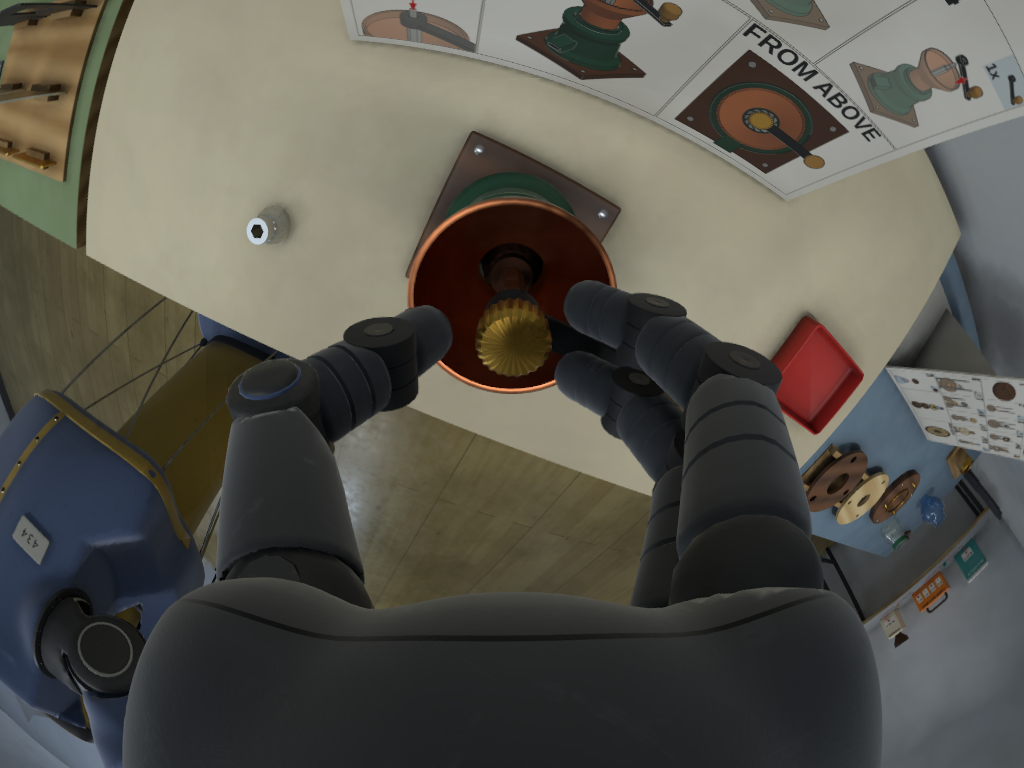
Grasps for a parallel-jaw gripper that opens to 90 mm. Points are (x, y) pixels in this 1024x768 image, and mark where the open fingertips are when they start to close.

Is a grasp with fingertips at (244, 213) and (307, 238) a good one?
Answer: Yes

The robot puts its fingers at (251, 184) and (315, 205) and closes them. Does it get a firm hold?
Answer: No

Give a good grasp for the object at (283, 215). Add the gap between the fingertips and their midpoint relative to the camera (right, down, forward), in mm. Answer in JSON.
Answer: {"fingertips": [[266, 196], [283, 251]], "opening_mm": 57, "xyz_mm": [-220, -148, 294]}

